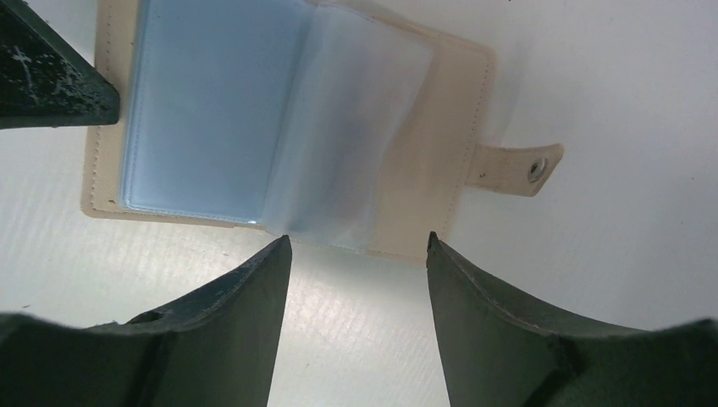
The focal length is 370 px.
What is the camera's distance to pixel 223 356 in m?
0.076

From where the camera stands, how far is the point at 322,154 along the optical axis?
0.551 feet

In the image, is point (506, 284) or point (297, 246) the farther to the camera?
point (297, 246)

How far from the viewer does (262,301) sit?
0.105m

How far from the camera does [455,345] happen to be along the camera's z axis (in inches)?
4.09

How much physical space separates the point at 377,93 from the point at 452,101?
36mm

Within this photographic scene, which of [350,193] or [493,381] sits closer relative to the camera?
[493,381]

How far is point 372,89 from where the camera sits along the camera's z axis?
0.166 meters

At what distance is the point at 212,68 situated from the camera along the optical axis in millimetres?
144

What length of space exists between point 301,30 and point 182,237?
109 mm

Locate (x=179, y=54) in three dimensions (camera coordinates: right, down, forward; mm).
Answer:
(-70, -57, 138)

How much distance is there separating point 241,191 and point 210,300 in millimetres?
83

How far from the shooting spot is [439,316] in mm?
127

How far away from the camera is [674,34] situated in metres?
0.173

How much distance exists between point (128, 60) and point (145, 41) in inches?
0.45

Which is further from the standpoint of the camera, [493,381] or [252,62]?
[252,62]

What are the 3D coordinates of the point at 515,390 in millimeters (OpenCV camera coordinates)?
(28, 34, 66)

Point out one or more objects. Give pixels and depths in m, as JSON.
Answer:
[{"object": "card holder", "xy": [444, 127], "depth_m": 0.172}, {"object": "light blue credit cards", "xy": [203, 110], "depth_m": 0.146}]
